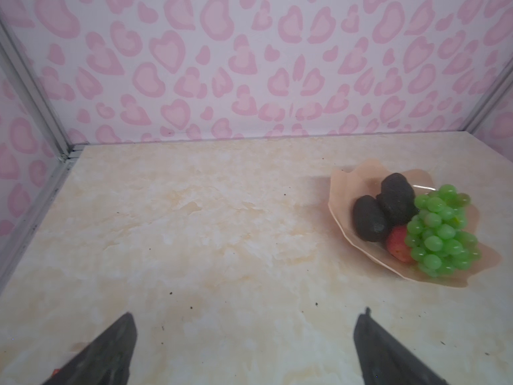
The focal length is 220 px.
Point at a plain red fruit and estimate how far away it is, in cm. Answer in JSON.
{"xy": [398, 243], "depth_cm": 34.9}
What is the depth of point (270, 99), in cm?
58.3
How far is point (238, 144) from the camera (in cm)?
59.1
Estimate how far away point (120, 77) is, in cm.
50.3
